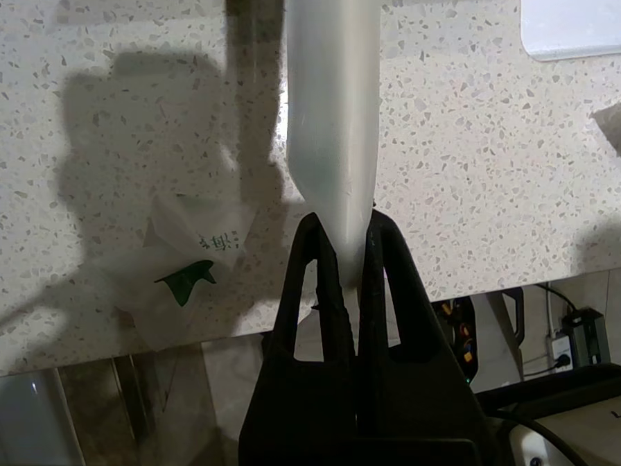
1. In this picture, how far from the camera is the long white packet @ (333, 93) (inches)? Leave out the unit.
4.2
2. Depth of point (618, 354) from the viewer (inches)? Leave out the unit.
55.5
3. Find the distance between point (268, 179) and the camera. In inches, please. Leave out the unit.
9.4
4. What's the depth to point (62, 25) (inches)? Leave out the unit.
8.2
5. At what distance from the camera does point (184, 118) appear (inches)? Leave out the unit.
8.9
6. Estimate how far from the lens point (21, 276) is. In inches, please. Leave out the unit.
9.1
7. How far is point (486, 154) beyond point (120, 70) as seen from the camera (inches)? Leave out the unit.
1.5
